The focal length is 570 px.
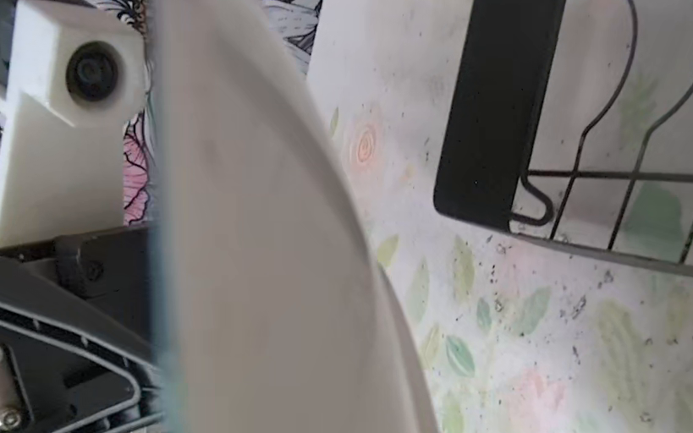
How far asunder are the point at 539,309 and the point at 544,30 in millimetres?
130

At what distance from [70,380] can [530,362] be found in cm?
21.5

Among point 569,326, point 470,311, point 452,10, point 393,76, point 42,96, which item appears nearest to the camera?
point 42,96

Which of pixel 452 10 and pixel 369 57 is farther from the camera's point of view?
pixel 369 57

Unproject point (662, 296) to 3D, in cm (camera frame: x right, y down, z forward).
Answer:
(13.9, 3.2, 23.1)

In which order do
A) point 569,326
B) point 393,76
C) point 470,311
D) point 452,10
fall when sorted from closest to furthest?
1. point 569,326
2. point 470,311
3. point 452,10
4. point 393,76

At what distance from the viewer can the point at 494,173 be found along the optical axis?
0.285 m

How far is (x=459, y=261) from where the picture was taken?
371 mm

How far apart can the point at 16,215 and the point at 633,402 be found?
0.255 meters

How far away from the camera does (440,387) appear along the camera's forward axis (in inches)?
14.21

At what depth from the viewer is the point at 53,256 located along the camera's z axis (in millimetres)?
231

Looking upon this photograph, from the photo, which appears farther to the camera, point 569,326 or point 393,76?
point 393,76

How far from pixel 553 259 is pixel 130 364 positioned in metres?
0.211

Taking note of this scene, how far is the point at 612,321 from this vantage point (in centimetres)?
25.2

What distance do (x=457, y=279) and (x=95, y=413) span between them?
23.5cm

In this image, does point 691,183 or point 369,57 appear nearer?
point 691,183

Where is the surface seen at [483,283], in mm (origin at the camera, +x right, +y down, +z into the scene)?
(85, 39, 344)

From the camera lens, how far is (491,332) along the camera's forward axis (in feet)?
1.075

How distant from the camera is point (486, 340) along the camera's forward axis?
1.083 ft

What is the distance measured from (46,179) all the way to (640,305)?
0.242 metres

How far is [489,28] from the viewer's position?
0.903 ft

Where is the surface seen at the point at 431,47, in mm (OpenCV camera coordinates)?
(66, -112, 449)

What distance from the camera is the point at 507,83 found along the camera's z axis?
282mm
